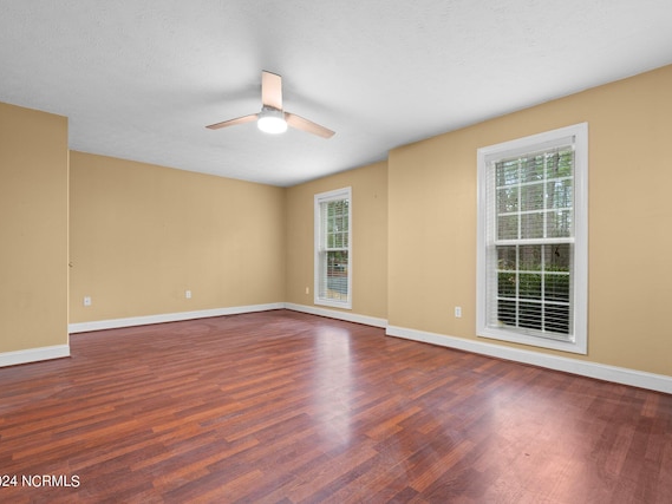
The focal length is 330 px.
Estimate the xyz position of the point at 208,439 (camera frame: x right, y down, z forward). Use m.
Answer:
(-0.75, 1.12, 2.00)

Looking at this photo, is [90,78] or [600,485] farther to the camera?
[90,78]

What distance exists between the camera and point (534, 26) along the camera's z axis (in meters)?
2.15

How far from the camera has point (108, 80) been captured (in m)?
3.00

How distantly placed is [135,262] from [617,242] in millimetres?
6286

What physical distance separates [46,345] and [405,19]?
4617 mm

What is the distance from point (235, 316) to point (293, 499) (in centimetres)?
505

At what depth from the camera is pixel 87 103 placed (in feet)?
11.3

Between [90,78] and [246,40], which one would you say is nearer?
[246,40]

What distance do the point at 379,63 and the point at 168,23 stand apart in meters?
1.51

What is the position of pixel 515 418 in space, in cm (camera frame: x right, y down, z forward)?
(122, 113, 216)

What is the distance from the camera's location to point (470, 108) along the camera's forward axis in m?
3.34

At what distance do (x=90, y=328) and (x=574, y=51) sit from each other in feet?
21.5

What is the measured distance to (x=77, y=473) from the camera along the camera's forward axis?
1714 millimetres

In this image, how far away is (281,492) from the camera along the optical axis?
1.52 m

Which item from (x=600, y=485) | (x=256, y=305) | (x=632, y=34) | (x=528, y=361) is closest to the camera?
(x=600, y=485)

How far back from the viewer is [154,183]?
18.4 feet

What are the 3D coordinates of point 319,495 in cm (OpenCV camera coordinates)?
(-7, 111, 150)

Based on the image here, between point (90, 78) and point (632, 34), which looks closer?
point (632, 34)

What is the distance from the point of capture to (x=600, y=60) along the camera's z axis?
2490 mm

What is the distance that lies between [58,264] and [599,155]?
18.4 ft

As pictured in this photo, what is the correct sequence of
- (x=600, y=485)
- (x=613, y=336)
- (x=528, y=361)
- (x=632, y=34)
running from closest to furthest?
(x=600, y=485) → (x=632, y=34) → (x=613, y=336) → (x=528, y=361)

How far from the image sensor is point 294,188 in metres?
7.09
